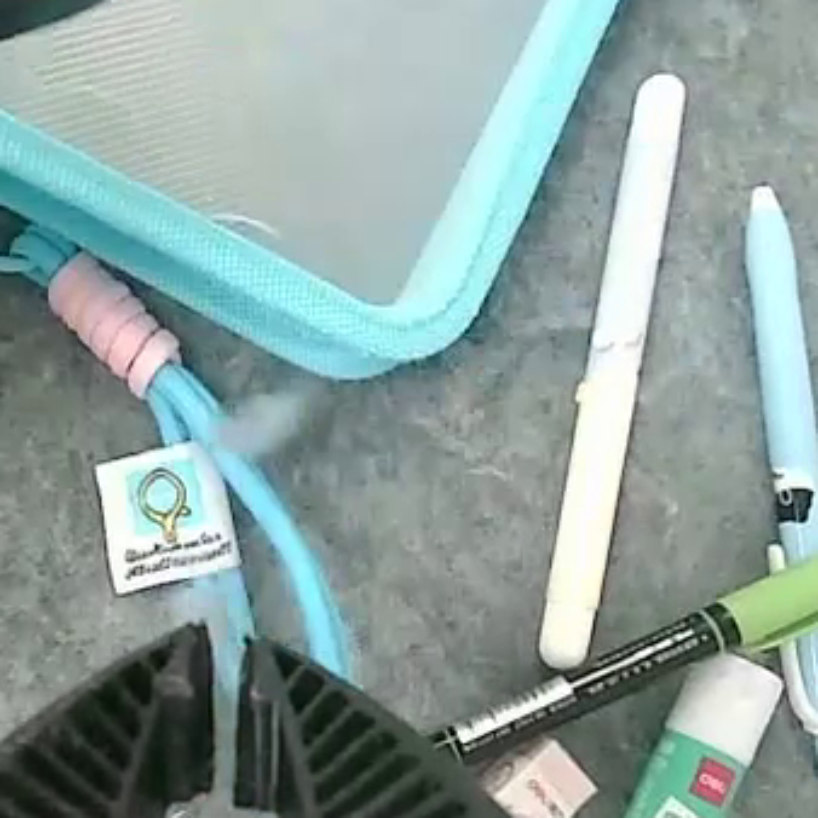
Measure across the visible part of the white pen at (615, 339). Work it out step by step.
Actual span ≈ 14.5 cm
Endpoints: (561, 665), (660, 76)
Span in pixels = √((660 - 561)² + (665 - 76)²) = 597 px
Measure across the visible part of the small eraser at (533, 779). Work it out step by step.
Actual span ≈ 1.8 cm
Endpoints: (511, 757), (571, 817)
Span in pixels = √((571 - 511)² + (817 - 757)²) = 85 px
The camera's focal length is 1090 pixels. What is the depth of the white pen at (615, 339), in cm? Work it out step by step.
Depth = focal length × actual span / span in pixels = 1090 × 14.5 / 597 = 26.5 cm
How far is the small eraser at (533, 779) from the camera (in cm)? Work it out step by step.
Depth = focal length × actual span / span in pixels = 1090 × 1.8 / 85 = 23.1 cm
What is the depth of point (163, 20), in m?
0.249
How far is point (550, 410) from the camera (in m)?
0.260
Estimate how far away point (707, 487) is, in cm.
26.7
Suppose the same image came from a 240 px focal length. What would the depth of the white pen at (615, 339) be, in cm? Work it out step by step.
Depth = focal length × actual span / span in pixels = 240 × 14.5 / 597 = 5.8 cm
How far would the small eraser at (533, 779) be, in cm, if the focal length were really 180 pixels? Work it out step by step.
Depth = focal length × actual span / span in pixels = 180 × 1.8 / 85 = 3.8 cm
